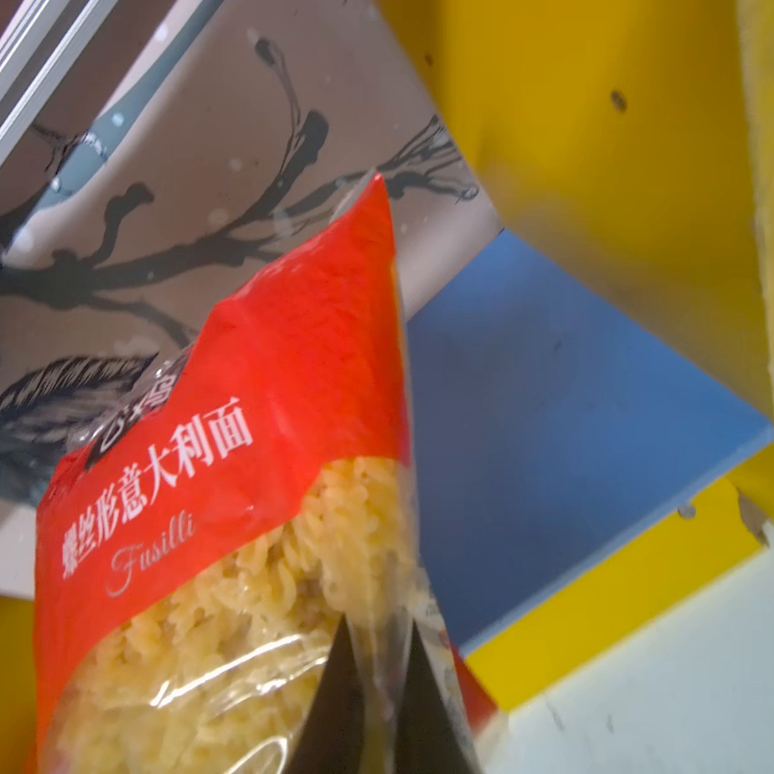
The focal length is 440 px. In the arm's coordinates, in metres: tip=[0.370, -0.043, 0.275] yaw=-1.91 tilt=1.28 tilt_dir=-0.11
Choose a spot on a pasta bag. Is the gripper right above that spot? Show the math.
Pasta bag: at (227, 530)
Spot straight below the gripper: (650, 728)
Gap right in the picture ≈ -0.030 m
Gap up in the picture ≈ 0.022 m
Picture right, in the arm's axes = (cos(yaw), sin(yaw)) = (cos(-1.91), sin(-1.91)) = (-0.333, -0.943)
Picture up, in the arm's axes = (-sin(yaw), cos(yaw)) = (0.943, -0.333)
Move = gap right × picture right + gap up × picture up = -0.030 × (-0.333, -0.943) + 0.022 × (0.943, -0.333) = (0.031, 0.021) m
Target = tip + move = (0.370, -0.043) + (0.031, 0.021) = (0.401, -0.022) m
Length of the move = √(0.031² + 0.021²) = 0.037 m
Lined up (within 0.02 m)? 0.037 ≥ 0.02, so no
